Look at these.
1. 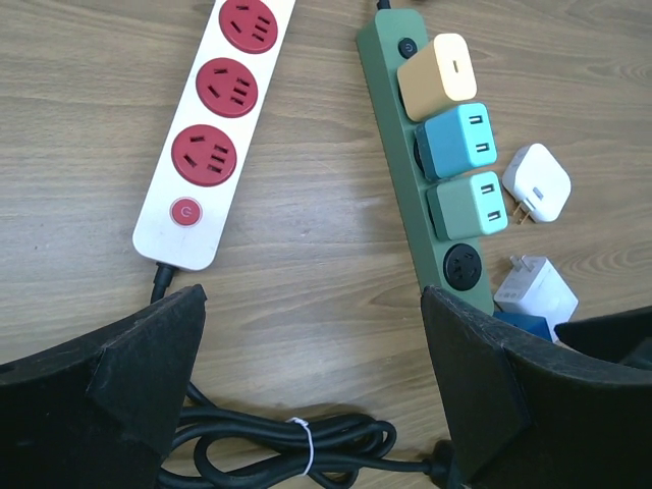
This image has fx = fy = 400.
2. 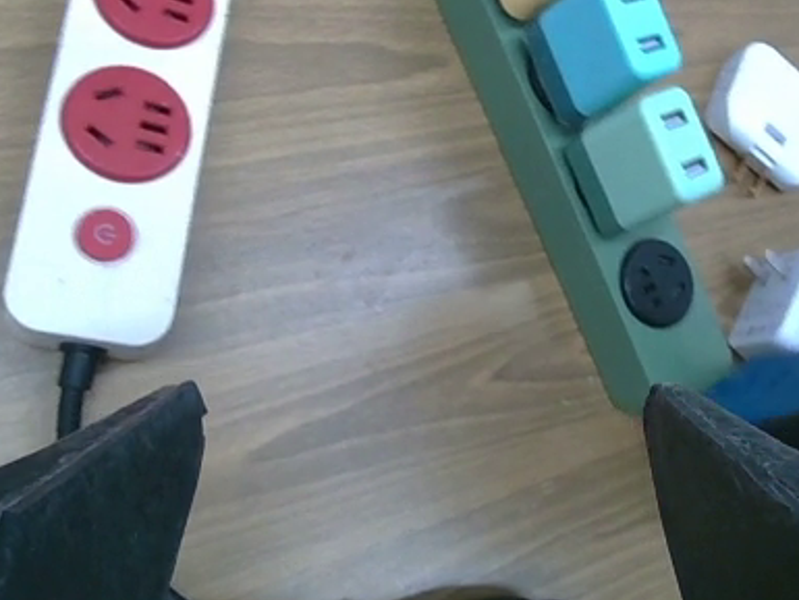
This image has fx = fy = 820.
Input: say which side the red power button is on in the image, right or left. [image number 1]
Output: Left
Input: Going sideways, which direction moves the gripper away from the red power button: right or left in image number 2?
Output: Right
